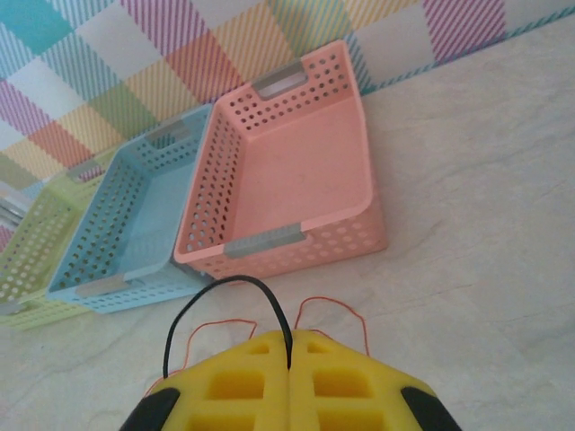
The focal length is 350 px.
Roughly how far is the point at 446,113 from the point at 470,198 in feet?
0.43

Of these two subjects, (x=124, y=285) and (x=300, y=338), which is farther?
(x=124, y=285)

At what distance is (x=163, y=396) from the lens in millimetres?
62

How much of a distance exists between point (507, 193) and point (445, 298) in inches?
4.59

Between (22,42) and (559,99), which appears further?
(22,42)

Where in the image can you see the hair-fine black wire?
[239, 278]

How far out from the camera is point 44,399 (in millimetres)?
457

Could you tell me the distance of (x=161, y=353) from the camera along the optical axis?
40.7cm

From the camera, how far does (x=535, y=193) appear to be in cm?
30.7

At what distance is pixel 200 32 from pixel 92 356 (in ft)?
1.51

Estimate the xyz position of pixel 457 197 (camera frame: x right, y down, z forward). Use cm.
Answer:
(16.9, -1.8, 34.1)

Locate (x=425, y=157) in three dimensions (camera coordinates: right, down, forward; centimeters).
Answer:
(15.7, -6.5, 38.9)

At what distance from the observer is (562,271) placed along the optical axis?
263mm

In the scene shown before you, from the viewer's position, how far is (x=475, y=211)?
0.32 meters

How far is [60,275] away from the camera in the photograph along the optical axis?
1.515 ft

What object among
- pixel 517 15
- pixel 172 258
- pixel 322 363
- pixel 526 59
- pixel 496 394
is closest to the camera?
pixel 322 363

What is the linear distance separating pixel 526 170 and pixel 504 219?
2.26 inches

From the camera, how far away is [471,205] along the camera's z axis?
330 mm
